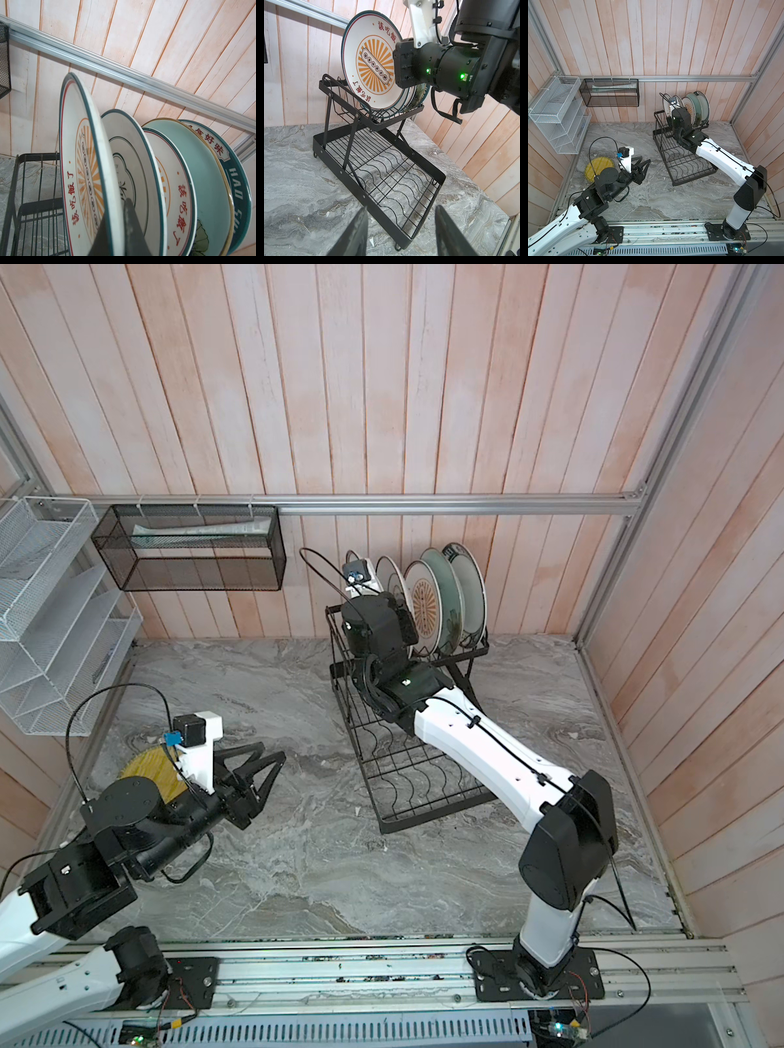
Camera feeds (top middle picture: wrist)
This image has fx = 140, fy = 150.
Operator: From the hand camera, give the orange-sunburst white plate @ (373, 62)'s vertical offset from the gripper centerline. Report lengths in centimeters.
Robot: 7.3 up
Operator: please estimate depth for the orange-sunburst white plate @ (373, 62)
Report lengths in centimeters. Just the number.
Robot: 35.1
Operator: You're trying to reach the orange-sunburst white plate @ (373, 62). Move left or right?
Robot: left
